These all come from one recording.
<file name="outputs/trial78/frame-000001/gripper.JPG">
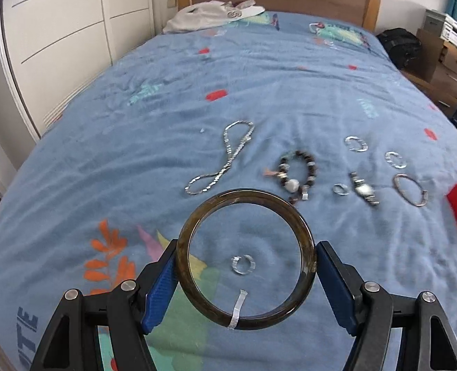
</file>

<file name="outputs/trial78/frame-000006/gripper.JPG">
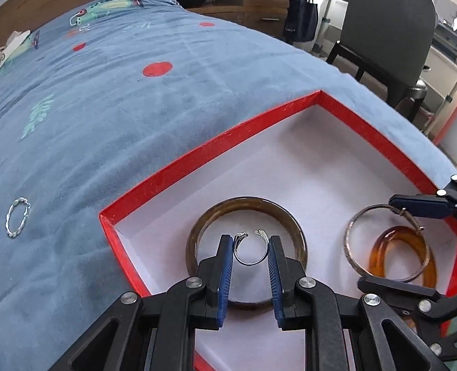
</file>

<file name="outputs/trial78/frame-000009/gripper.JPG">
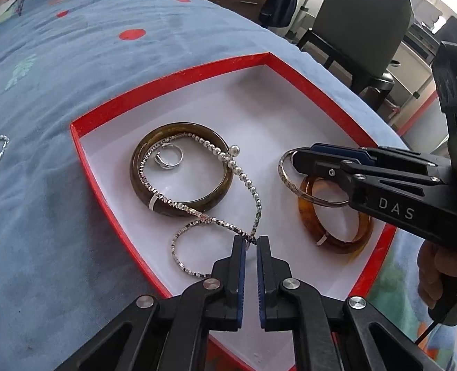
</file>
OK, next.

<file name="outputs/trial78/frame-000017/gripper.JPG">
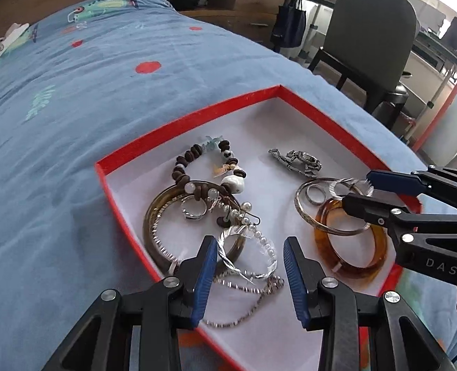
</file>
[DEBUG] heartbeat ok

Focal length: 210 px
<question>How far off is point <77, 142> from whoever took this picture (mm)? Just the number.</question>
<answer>185</answer>
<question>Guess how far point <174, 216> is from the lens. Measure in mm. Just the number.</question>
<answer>155</answer>
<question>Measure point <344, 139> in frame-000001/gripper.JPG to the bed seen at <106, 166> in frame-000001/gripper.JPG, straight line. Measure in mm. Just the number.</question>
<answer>394</answer>
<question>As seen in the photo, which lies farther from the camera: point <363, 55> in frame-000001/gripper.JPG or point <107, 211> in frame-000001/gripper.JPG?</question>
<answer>point <363, 55> in frame-000001/gripper.JPG</answer>
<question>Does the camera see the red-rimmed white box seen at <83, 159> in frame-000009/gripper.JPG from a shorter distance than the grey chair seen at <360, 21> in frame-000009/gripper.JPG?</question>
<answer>yes</answer>
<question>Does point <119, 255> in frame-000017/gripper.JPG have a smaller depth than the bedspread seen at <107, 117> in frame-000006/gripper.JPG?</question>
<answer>yes</answer>
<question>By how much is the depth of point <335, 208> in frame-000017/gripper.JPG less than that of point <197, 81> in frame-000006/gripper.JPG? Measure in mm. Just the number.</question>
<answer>60</answer>
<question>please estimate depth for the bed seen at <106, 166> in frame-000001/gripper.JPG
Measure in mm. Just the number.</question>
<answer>300</answer>
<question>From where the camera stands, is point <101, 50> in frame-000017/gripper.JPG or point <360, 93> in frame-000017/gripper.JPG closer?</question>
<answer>point <101, 50> in frame-000017/gripper.JPG</answer>
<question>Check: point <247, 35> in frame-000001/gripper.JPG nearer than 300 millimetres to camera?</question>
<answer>no</answer>
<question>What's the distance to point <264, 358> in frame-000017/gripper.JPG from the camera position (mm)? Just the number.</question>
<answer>104</answer>
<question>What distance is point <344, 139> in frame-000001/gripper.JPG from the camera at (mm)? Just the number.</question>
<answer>319</answer>
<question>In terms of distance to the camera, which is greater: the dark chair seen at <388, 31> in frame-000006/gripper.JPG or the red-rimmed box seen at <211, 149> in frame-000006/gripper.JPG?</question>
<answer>dark chair</answer>
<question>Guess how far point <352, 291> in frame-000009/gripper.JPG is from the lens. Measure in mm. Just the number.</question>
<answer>113</answer>
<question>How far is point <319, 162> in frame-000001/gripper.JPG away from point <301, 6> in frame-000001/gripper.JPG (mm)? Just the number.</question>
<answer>1545</answer>
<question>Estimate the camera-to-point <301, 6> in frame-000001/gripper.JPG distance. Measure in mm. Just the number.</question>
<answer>1079</answer>
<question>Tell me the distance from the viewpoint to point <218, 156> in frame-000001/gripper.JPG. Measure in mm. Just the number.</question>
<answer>302</answer>
